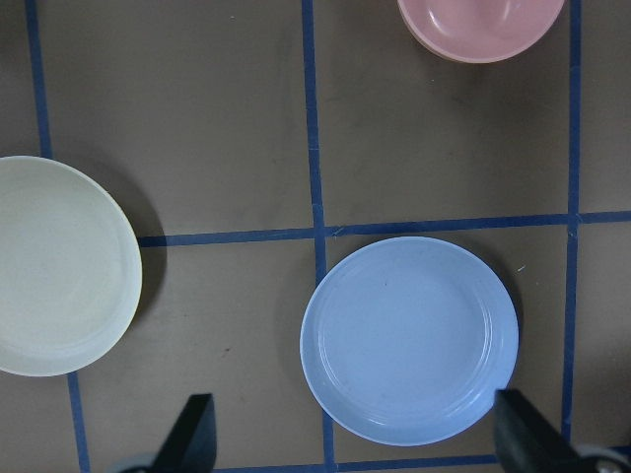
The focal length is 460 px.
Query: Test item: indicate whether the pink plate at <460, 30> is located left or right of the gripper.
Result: right
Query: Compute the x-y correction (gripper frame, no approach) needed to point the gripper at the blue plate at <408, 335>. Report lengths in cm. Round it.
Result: right: 7cm; down: 7cm
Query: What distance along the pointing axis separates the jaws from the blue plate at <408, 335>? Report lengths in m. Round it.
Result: about 0.28m
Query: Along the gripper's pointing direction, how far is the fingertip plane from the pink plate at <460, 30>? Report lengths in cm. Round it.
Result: about 27cm
